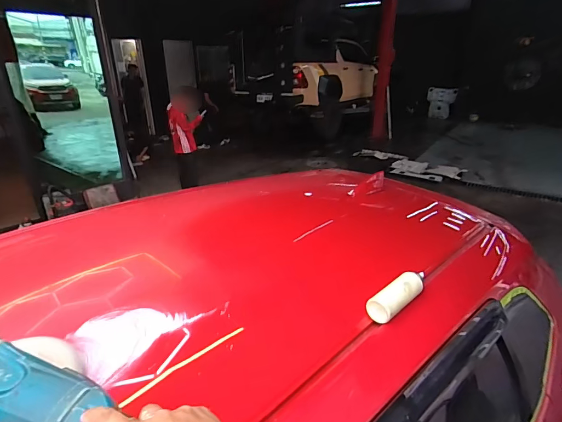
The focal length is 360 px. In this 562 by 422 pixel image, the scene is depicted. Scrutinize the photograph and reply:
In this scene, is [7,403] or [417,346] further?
[417,346]

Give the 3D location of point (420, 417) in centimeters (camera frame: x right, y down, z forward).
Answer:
(23.3, 34.6, 60.0)

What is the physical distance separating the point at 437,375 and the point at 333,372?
8.29 inches

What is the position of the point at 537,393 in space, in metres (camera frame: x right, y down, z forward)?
(0.706, 0.503, 0.988)

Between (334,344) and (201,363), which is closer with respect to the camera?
(201,363)

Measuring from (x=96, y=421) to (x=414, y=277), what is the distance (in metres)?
0.644

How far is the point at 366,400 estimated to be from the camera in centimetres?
58.3

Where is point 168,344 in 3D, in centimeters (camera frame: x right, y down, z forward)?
(-20.3, 24.1, 64.8)

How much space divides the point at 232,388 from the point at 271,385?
0.065 m

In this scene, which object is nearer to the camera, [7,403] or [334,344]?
[7,403]

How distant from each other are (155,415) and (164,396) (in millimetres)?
238

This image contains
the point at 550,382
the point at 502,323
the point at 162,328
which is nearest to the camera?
the point at 162,328

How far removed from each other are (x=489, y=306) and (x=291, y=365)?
53.3cm

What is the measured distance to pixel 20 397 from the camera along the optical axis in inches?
16.32

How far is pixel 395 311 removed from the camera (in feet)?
2.357

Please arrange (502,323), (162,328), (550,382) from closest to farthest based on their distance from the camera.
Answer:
(162,328), (502,323), (550,382)

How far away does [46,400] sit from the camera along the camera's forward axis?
1.345 feet

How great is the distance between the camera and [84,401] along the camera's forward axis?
1.319ft

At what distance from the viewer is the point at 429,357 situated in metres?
0.678

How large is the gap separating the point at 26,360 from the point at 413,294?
679 millimetres

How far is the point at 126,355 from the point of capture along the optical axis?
0.624m

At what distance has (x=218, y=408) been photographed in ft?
1.848

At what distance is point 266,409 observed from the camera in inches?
22.10
